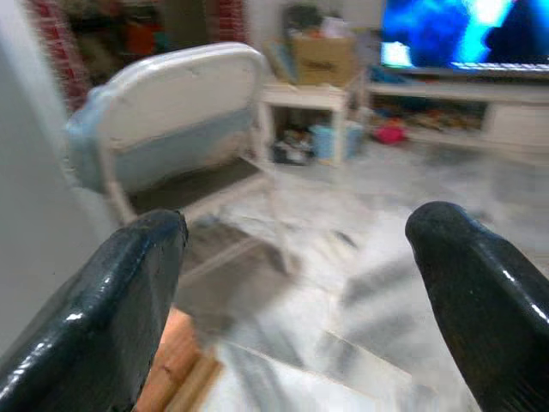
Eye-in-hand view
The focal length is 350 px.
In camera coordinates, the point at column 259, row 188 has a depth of 99.3cm.
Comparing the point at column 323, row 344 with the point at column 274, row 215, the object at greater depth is the point at column 274, row 215.
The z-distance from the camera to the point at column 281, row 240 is 113.1cm.
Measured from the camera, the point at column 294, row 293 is 109.8cm away.
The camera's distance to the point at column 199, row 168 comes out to 97.3cm.
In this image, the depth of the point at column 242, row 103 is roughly 88.3cm.
